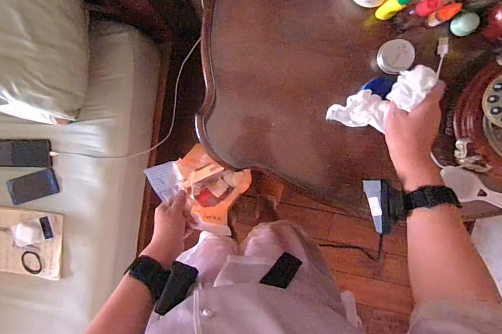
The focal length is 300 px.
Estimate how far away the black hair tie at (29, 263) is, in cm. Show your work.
Edge pixels: (31, 250), (31, 274)
Actual size ≈ 6.7 cm
Size in pixels = 274 - 250 = 24 px
Distance from the camera = focal length * actual size / size in pixels = 300 * 6.7 / 24 = 83.8 cm
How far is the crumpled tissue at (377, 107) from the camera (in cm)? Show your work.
Edge pixels: (330, 121), (429, 67)
Actual size ≈ 16.9 cm
Size in pixels = sqrt((429 - 330)^2 + (121 - 67)^2) = 113 px
Distance from the camera = focal length * actual size / size in pixels = 300 * 16.9 / 113 = 44.9 cm
